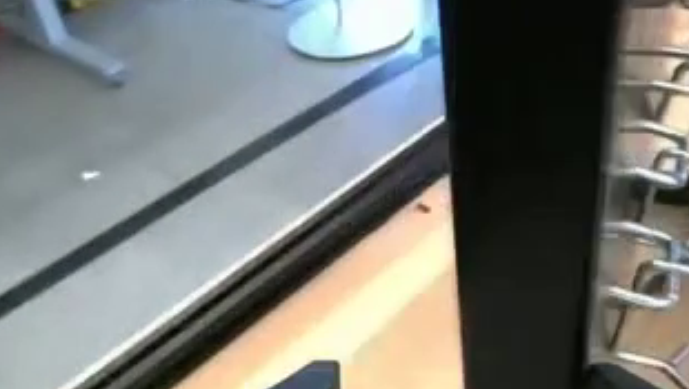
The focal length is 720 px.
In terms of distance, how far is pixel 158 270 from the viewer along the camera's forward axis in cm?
158.2

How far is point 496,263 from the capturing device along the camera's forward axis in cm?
9.2

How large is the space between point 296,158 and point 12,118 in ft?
3.23

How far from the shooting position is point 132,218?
1.75 m

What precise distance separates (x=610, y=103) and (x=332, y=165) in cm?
174.3

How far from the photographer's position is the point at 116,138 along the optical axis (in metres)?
2.08

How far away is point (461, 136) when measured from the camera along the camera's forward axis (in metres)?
0.08

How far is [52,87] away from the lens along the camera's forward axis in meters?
2.41

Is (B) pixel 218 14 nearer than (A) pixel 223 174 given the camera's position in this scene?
No

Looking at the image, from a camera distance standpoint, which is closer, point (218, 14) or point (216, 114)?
point (216, 114)

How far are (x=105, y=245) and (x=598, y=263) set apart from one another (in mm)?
1693

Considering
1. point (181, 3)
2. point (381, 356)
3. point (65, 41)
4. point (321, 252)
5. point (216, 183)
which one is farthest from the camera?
point (181, 3)

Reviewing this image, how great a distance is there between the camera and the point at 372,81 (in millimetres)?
2148

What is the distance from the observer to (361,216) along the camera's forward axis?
41.5 cm

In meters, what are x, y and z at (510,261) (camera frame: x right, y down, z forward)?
(0.021, 0.009, 0.092)

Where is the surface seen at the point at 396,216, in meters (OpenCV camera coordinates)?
(0.031, 0.014, 0.421)

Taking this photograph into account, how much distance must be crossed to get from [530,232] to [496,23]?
0.03 meters

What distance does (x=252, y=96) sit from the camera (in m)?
2.17

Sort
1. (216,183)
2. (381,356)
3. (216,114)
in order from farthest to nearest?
1. (216,114)
2. (216,183)
3. (381,356)

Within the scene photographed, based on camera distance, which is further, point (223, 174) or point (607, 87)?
point (223, 174)

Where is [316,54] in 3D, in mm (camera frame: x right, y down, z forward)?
(-85, -435, 2334)

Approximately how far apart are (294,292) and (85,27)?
2659 mm
